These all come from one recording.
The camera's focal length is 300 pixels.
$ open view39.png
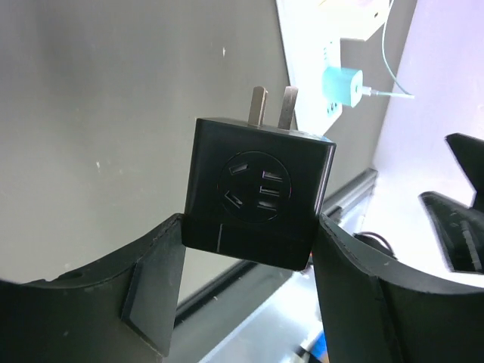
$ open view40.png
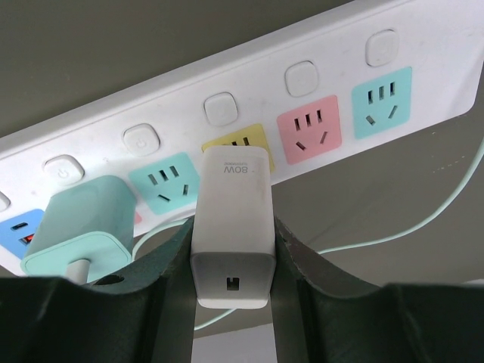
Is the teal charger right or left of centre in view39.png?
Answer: right
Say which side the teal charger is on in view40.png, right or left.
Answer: left
